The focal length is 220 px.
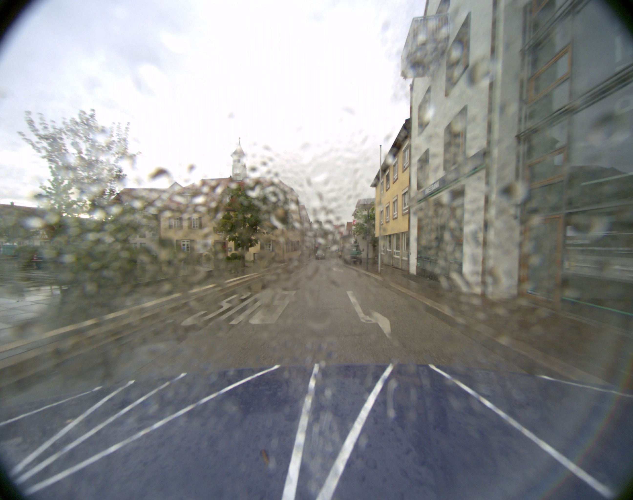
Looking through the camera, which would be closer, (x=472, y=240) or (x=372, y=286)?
(x=472, y=240)

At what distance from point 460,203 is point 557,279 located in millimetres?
4713

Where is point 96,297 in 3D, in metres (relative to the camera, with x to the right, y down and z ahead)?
(-7.08, 1.45, 7.12)

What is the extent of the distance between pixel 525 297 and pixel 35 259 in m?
35.1

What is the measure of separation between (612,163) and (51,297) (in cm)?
1475

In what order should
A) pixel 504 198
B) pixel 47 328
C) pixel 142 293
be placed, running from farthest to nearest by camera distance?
pixel 142 293
pixel 504 198
pixel 47 328

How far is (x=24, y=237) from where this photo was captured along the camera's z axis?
91.6 feet

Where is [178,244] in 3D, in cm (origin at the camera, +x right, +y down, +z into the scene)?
(-1840, -113, 2947)

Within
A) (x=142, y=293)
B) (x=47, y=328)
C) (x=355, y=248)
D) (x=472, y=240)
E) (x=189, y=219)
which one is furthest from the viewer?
(x=189, y=219)

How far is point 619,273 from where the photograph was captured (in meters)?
3.95

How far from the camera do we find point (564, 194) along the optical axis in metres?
4.94

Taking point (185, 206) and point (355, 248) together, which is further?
point (185, 206)

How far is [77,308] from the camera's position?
601 cm

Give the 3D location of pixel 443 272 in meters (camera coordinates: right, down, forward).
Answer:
(5.41, 0.86, 9.60)

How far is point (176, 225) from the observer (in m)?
29.5

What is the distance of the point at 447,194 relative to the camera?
29.4ft

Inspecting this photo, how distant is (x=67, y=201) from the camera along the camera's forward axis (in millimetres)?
16028

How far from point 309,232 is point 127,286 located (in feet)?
229

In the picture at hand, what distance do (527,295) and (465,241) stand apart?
2.43 m

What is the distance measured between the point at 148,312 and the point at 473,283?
975 cm

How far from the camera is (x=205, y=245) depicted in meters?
29.2

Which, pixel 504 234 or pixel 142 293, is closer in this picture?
pixel 504 234

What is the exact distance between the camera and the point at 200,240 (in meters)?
29.3
